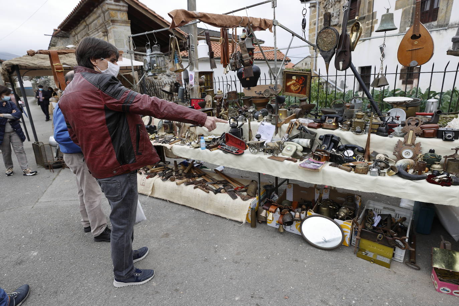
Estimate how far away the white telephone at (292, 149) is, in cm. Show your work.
Opposite edges: (282, 150), (303, 154)
Real size across the view ~ 26.7 cm
Size in pixels = sqrt((303 - 282)**2 + (154 - 150)**2) = 21 px
Focal length ~ 250 px
Distance = focal length * real size / size in pixels = 250 * 26.7 / 21 = 317.9 cm
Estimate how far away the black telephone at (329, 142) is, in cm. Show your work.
Opposite edges: (318, 139), (340, 139)
Real size across the view ~ 26.9 cm
Size in pixels = 340 - 318 = 22 px
Distance = focal length * real size / size in pixels = 250 * 26.9 / 22 = 305.7 cm
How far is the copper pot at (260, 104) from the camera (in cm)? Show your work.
Opposite edges: (251, 100), (269, 100)
Real size across the view ~ 29.3 cm
Size in pixels = 269 - 251 = 18 px
Distance = focal length * real size / size in pixels = 250 * 29.3 / 18 = 406.9 cm
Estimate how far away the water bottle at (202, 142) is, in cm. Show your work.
Opposite edges: (201, 135), (203, 149)
Real size across the view ~ 20.8 cm
Size in pixels = sqrt((203 - 201)**2 + (149 - 135)**2) = 14 px
Distance = focal length * real size / size in pixels = 250 * 20.8 / 14 = 371.4 cm
